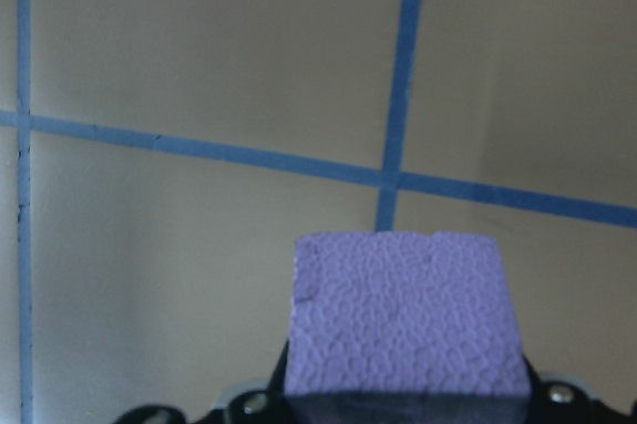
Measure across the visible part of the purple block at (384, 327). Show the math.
True size ~ 5.5 cm
Edges: (290, 327), (516, 327)
Size in pixels = 516 - 290 = 226 px
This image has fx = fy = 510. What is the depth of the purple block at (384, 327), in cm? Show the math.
Distance from the camera = focal length * true size / size in pixels = 510 * 5.5 / 226 = 12.4 cm
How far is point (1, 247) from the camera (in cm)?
35.4
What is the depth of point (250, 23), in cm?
28.3
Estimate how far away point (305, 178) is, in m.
0.289
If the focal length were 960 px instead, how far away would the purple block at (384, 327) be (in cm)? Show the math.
Distance from the camera = focal length * true size / size in pixels = 960 * 5.5 / 226 = 23.4 cm
